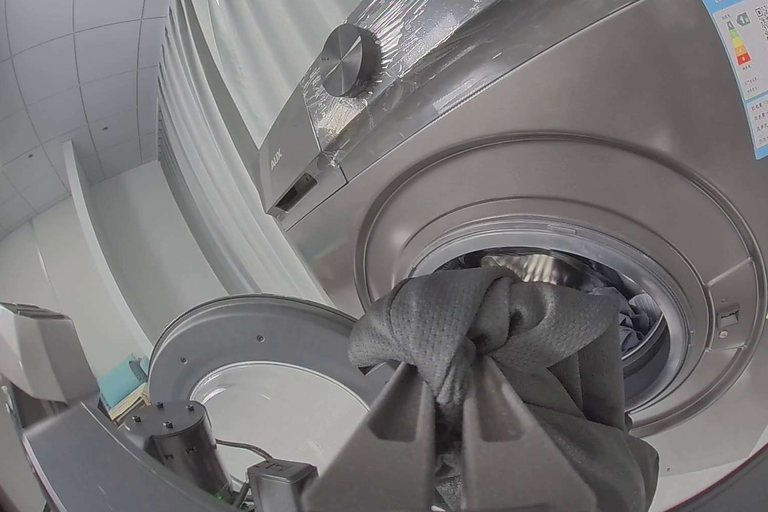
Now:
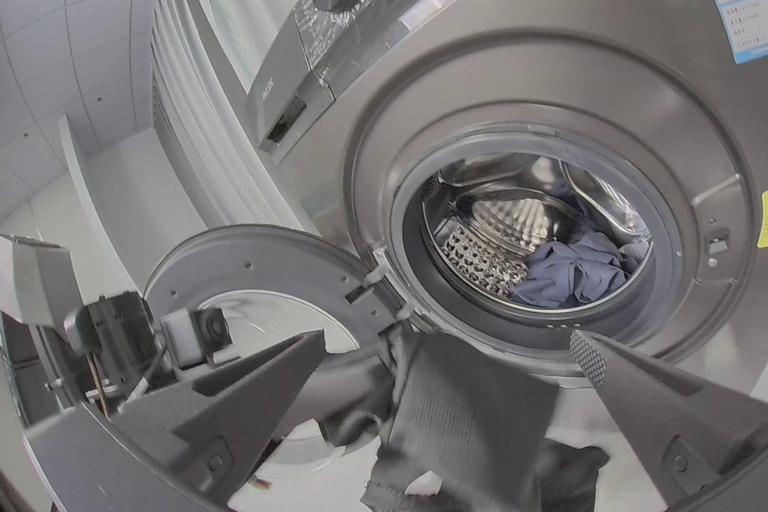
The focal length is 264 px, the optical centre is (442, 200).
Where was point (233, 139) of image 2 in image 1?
[238, 183]
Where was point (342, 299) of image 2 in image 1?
[355, 370]
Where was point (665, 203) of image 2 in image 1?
[678, 287]
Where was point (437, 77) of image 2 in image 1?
[453, 170]
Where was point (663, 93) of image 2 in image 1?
[680, 189]
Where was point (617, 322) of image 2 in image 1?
[635, 381]
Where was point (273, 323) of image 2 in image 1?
[285, 393]
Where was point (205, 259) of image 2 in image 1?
[216, 329]
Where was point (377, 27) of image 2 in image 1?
[392, 117]
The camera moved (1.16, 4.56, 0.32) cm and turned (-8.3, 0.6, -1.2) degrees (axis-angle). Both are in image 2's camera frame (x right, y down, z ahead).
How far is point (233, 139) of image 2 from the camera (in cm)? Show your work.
In image 1: (238, 183)
Lens distortion: too large to triangulate
Depth by eye ≈ 130.8 cm
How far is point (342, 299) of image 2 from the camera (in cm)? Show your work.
In image 1: (355, 370)
Lens distortion: too large to triangulate
Depth by eye ≈ 33.3 cm
